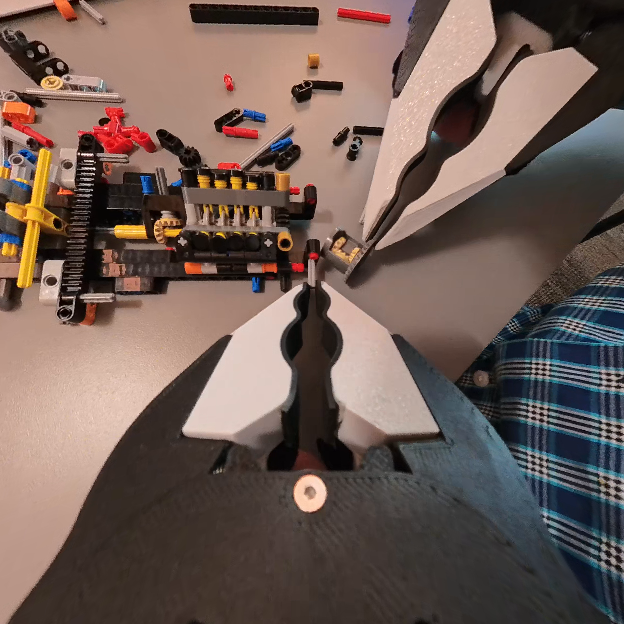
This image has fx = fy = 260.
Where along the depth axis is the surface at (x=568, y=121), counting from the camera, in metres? Approximately 0.104 m.
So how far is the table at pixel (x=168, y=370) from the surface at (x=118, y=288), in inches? It comes to 2.0 in.
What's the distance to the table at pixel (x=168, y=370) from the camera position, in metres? Maybe 0.137 m.
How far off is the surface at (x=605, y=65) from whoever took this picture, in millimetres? Looks like 97 mm.
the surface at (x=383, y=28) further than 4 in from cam Yes.
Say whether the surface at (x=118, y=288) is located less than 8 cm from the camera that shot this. No.
